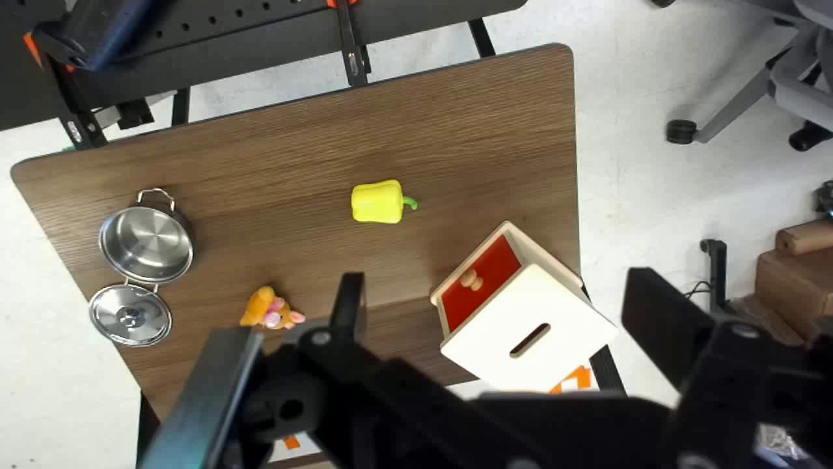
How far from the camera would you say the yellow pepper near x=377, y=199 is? The camera sees the yellow pepper near x=377, y=199 at a depth of 53.9 centimetres.
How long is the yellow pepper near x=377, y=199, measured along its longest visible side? At its longest, the yellow pepper near x=377, y=199 measures roughly 7.5 centimetres.
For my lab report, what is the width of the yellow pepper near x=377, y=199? Side to side, the width of the yellow pepper near x=377, y=199 is about 4.7 centimetres.
